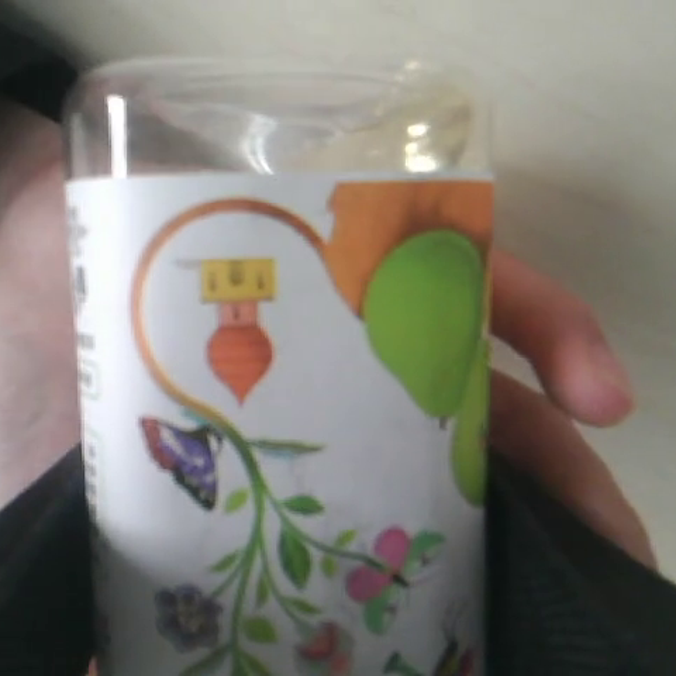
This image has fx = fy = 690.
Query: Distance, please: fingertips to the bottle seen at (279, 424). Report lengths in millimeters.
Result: About 47 mm.
